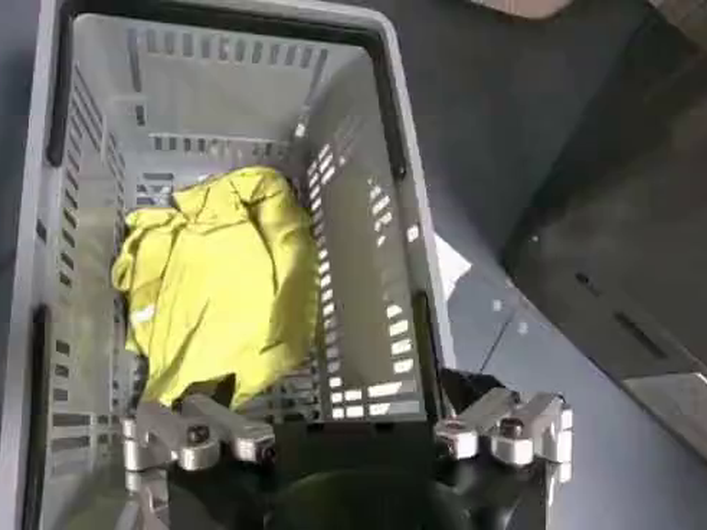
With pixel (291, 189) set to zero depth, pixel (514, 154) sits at 0.173 meters.
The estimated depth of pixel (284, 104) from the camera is 0.538 meters.
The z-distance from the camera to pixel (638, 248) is 0.558 meters.
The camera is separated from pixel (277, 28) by 0.436 meters.
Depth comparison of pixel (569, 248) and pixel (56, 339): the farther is pixel (569, 248).
